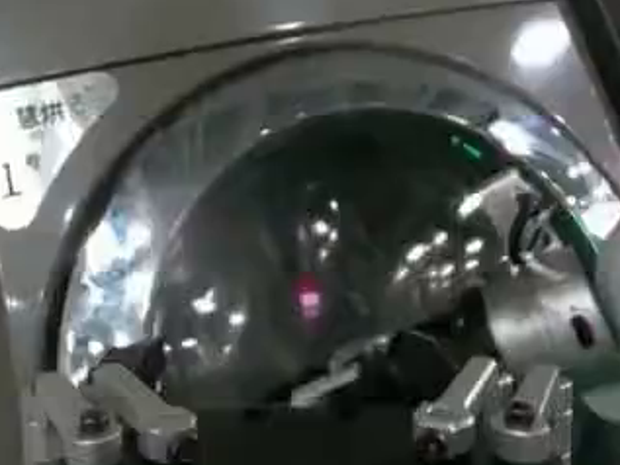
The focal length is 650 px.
- the door located at <300, 245> distance from viewpoint: 55.6 centimeters.
- depth reading for the surface at <538, 350>: 37.6 centimeters.
- more remote of the surface at <480, 221> and the surface at <126, 221>: The surface at <480, 221>.
